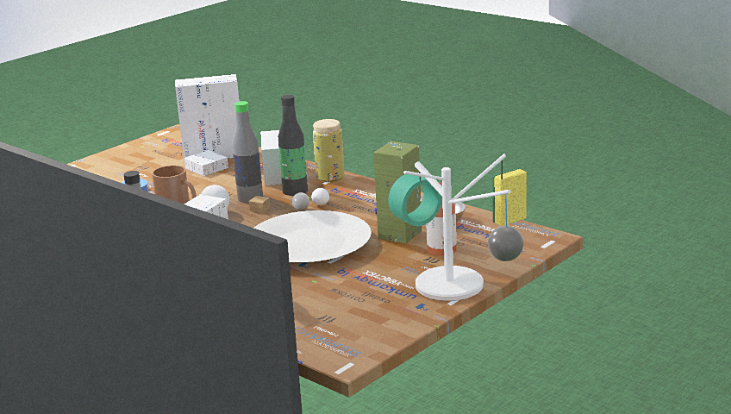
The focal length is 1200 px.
Query: which is deeper the box near 207,114 or the sponge near 514,198
Result: box
Query: From the camera, how far is the point at 531,257 (metres)? A rough figure will do.
Result: 2.4
Query: What's the z-distance of the point at 568,132 from the camera (metres)? A rough figure will do.
Result: 5.6
Query: Please tell me the depth of the point at 409,257 as seen from the camera. Report lengths in metres. A rough figure will do.
Result: 2.5
Query: Let me know whether the point at 179,98 is farther from the camera than 7 m.
Result: No
